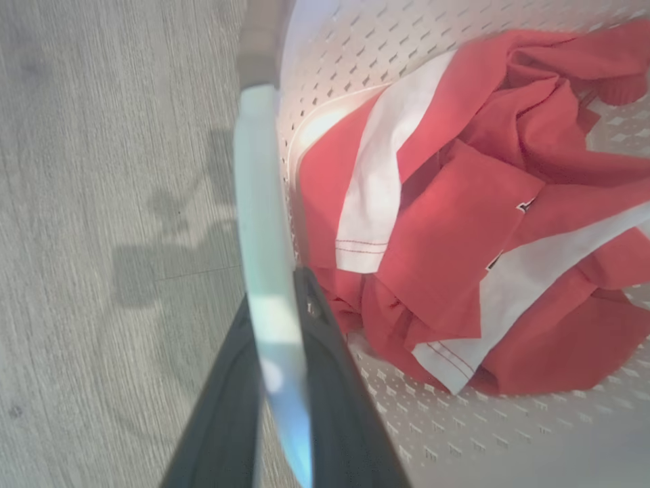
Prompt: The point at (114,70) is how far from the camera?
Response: approximately 8.3 inches

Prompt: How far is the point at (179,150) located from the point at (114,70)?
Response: approximately 2.7 inches

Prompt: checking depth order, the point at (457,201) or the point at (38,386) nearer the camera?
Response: the point at (457,201)

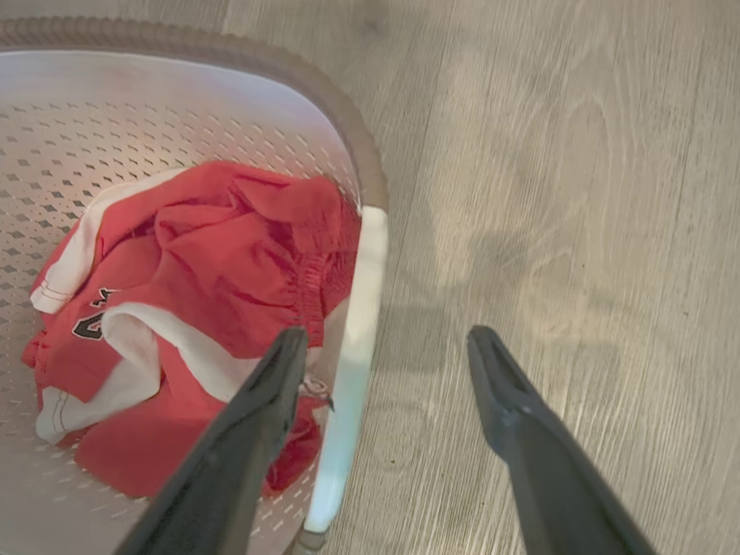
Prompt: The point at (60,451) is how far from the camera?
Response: approximately 9.4 inches

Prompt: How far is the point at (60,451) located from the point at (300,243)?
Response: approximately 7.5 inches

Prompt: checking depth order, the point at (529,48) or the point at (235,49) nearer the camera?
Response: the point at (235,49)

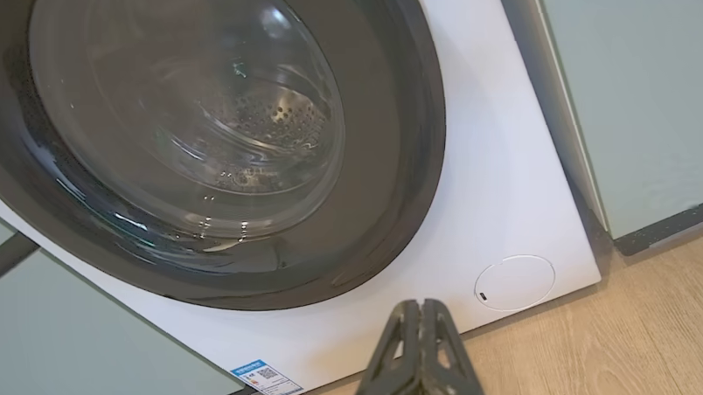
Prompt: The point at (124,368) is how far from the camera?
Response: approximately 28.7 inches

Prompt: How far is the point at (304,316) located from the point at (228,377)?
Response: approximately 9.1 inches

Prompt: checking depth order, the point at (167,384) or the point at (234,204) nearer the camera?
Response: the point at (234,204)

